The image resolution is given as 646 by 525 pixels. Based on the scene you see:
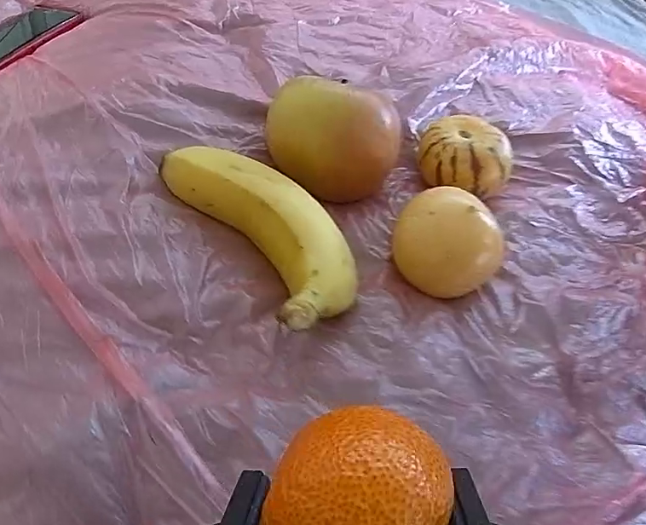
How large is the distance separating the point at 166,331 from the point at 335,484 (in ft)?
0.406

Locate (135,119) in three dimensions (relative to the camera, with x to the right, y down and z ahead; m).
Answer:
(-0.101, -0.080, 0.266)

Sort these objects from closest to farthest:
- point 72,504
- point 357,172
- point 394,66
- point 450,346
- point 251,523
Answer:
point 251,523 < point 72,504 < point 450,346 < point 357,172 < point 394,66

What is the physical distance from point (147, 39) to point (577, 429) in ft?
1.132

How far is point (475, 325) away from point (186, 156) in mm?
156

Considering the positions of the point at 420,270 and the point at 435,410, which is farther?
the point at 420,270

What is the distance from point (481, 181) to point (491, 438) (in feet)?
0.463

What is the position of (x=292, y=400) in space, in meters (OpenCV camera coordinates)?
(-0.011, 0.051, 0.190)

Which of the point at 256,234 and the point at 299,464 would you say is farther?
the point at 256,234

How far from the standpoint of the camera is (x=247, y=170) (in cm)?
23.8

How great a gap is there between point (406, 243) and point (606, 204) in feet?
0.538

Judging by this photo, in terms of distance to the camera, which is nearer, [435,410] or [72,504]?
[72,504]

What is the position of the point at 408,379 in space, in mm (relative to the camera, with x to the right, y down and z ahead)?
(34, 46, 202)

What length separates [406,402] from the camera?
0.636 feet

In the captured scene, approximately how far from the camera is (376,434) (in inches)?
3.83

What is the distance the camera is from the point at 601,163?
324 millimetres

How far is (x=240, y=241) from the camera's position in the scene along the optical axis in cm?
23.7

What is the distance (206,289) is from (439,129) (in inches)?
6.18

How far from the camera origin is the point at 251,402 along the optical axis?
18.1 cm

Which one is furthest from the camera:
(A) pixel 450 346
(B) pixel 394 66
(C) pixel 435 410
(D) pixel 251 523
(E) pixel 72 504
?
(B) pixel 394 66

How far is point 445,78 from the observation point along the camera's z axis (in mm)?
339

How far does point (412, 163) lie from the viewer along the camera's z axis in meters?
0.293

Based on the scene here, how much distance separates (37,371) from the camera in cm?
17.4
